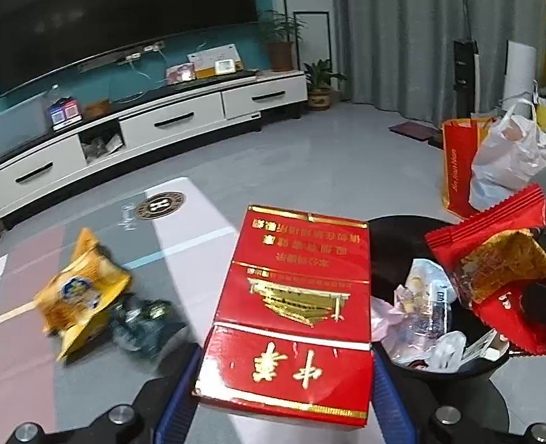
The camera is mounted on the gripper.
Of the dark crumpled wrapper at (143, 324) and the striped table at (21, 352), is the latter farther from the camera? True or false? true
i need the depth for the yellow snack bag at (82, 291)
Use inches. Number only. 10.8
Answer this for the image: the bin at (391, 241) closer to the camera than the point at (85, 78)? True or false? true
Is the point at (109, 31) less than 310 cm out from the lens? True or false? true
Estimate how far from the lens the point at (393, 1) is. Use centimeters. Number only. 186.0
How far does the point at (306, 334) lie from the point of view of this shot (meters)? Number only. 0.108
